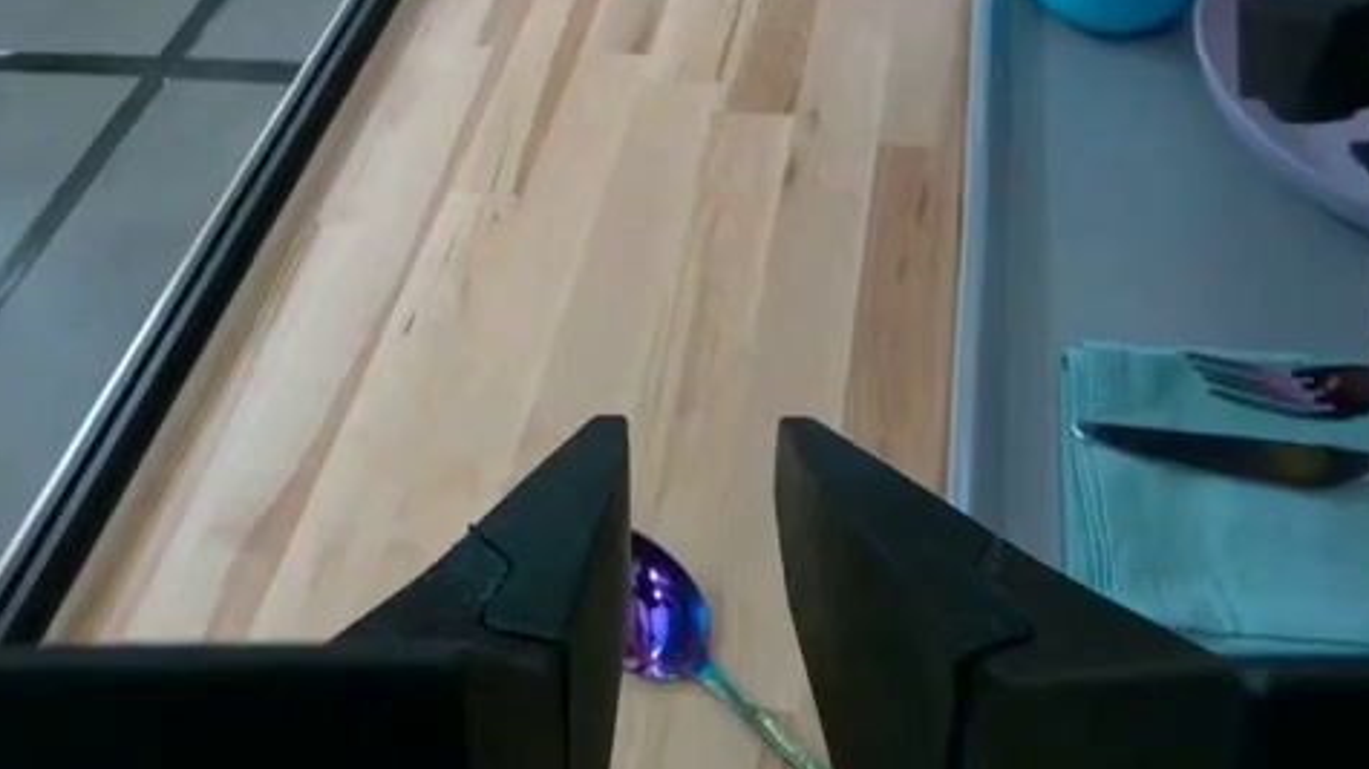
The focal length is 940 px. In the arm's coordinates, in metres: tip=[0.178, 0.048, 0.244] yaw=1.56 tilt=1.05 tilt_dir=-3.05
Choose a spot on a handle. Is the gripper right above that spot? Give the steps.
Handle: pixel (785, 744)
Going straight down, the gripper lands: below the image
Offset right in the image ≈ -0.004 m
Offset up in the image ≈ 0.031 m
Image right, in the arm's axes = (cos(yaw), sin(yaw)) = (cos(1.56), sin(1.56)) = (0.011, 1.000)
Image up, in the arm's axes = (-sin(yaw), cos(yaw)) = (-1.000, 0.011)
Move = offset right × image right + offset up × image up = -0.004 × (0.011, 1.000) + 0.031 × (-1.000, 0.011) = (-0.031, -0.004) m
New position = tip + move = (0.178, 0.048) + (-0.031, -0.004) = (0.147, 0.044) m
Distance to move = √((-0.031)² + (-0.004)²) = 0.031 m
Lined up (within 0.02 m)? 0.031 ≥ 0.02, so no
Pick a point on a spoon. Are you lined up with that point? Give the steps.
Spoon: pixel (670, 617)
Going straight down, the gripper lands: below the image
Offset right in the image ≈ -0.040 m
Offset up in the image ≈ 0.072 m
Image right, in the arm's axes = (cos(yaw), sin(yaw)) = (cos(1.56), sin(1.56)) = (0.011, 1.000)
Image up, in the arm's axes = (-sin(yaw), cos(yaw)) = (-1.000, 0.011)
Move = offset right × image right + offset up × image up = -0.040 × (0.011, 1.000) + 0.072 × (-1.000, 0.011) = (-0.072, -0.039) m
New position = tip + move = (0.178, 0.048) + (-0.072, -0.039) = (0.106, 0.009) m
Distance to move = √((-0.072)² + (-0.039)²) = 0.082 m
Lined up (within 0.02 m)? 0.082 ≥ 0.02, so no
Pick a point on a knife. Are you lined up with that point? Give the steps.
Knife: pixel (1309, 468)
Going straight down, the gripper lands: below the image
Offset right in the image ≈ 0.193 m
Offset up in the image ≈ 0.111 m
Image right, in the arm's axes = (cos(yaw), sin(yaw)) = (cos(1.56), sin(1.56)) = (0.011, 1.000)
Image up, in the arm's axes = (-sin(yaw), cos(yaw)) = (-1.000, 0.011)
Move = offset right × image right + offset up × image up = 0.193 × (0.011, 1.000) + 0.111 × (-1.000, 0.011) = (-0.109, 0.194) m
New position = tip + move = (0.178, 0.048) + (-0.109, 0.194) = (0.069, 0.242) m
Distance to move = √((-0.109)² + 0.194²) = 0.223 m
Lined up (within 0.02 m)? 0.223 ≥ 0.02, so no
